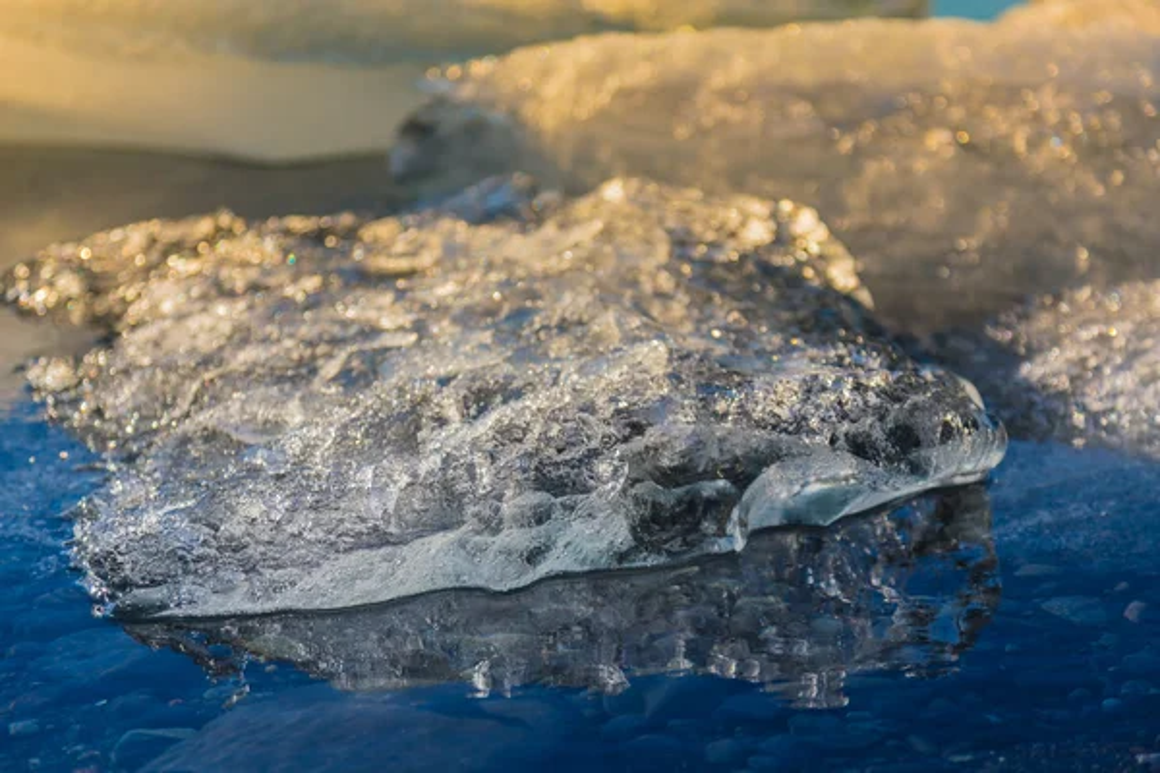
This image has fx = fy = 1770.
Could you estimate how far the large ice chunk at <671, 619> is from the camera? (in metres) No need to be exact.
1.5 metres
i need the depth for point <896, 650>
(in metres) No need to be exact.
1.4 metres
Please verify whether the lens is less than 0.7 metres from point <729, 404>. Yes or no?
No
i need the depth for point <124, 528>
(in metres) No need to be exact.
1.6 metres
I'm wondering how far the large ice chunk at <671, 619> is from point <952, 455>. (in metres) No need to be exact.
0.4 metres
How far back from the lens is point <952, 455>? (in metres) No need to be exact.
1.7 metres
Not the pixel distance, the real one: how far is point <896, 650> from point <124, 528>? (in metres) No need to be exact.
0.7 metres
